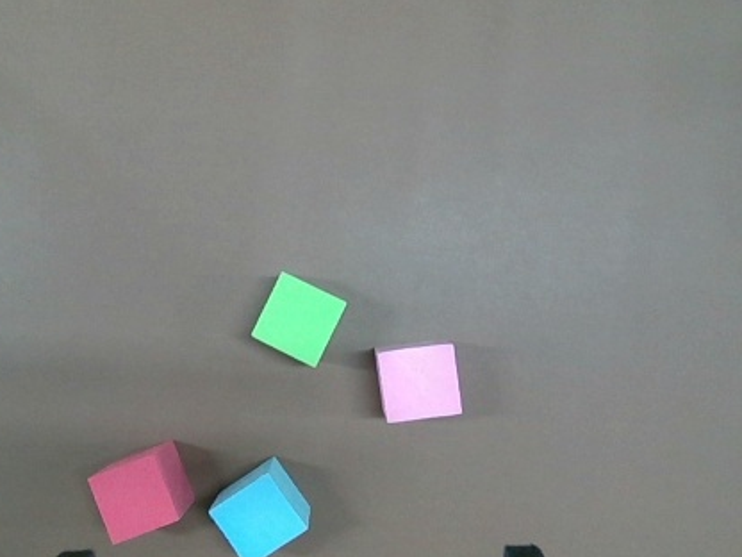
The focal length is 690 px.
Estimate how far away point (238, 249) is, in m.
0.626
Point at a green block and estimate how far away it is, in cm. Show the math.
Location: (298, 320)
Edge pixels: (282, 352), (315, 286)
Size in the image = √((315 − 282)² + (352 − 286)²) = 74 px
Actual size ≈ 6.0 cm
Depth = focal length × actual size / size in the image = 690 × 6.0 / 74 = 55.9 cm
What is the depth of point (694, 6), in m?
0.619
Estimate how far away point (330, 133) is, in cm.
62.4
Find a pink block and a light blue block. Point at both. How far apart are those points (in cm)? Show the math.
Pink block: pixel (143, 491), depth ≈ 56.8 cm
Light blue block: pixel (263, 509), depth ≈ 56.6 cm
Offset in the image plane ≈ 10.0 cm
Depth offset = 56.8 − 56.6 = 0.2 cm
Total distance = √(offset in the image plane² + depth offset²) = √(10.0² + 0.2²) = 10.0 cm
